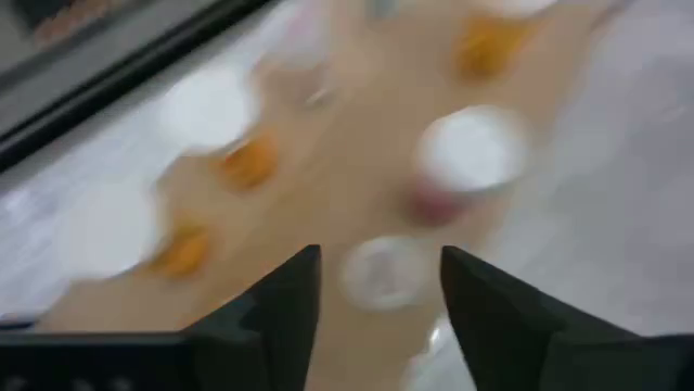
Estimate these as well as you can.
How far do I shift left or right to line up with the white cap at pixel (110, 232)? 11.4 cm left
how far is the white cap at pixel (110, 232) in front of gripper along the direction its pointing 3.9 cm
